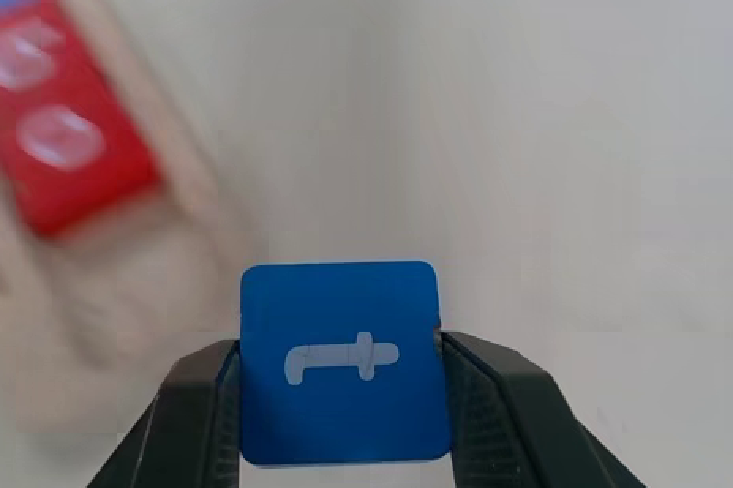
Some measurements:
Input: If the box drawn around the red block at (71, 155) is expanded until it covers the blue block at (342, 365) too, which vertical edge of the box stays where it was, the left or right one? Format: JSON
Output: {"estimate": "left"}
Input: Which direction would be a mistaken instruction for sliding from the red block at (71, 155) over to the blue block at (342, 365) in this image, right or left? Format: JSON
Output: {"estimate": "left"}
Input: If a loop walks image rows from top to bottom, which of the blue block at (342, 365) or the red block at (71, 155) does it hit first? Format: JSON
Output: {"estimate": "the red block"}
Input: If the blue block at (342, 365) and the red block at (71, 155) were towed in a line straight toward the camera, would the red block at (71, 155) be in front? Format: JSON
Output: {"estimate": "no"}
